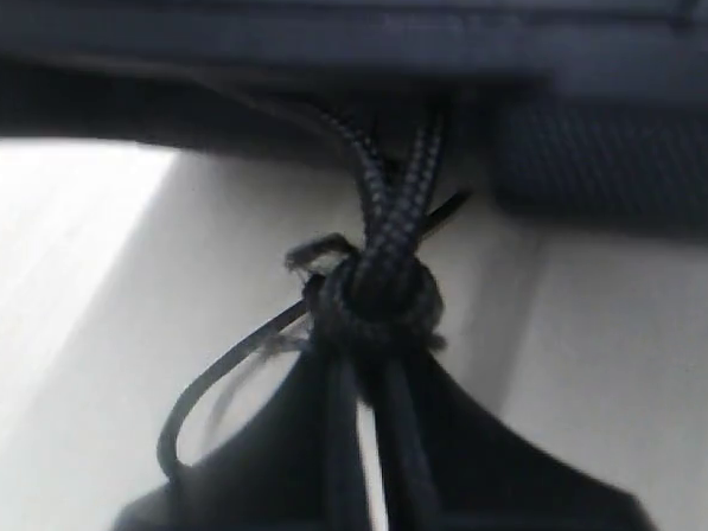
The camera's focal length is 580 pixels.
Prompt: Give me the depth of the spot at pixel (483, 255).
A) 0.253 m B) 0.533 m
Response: A) 0.253 m

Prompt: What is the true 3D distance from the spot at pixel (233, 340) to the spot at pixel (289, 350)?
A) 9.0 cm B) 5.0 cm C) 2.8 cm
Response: C) 2.8 cm

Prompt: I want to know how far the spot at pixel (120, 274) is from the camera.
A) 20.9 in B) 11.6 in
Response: B) 11.6 in

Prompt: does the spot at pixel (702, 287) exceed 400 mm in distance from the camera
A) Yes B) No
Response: B) No

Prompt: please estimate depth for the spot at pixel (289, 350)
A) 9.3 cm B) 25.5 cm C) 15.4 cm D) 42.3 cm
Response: B) 25.5 cm

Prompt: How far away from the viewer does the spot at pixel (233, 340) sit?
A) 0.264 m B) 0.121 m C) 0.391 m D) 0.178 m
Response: A) 0.264 m

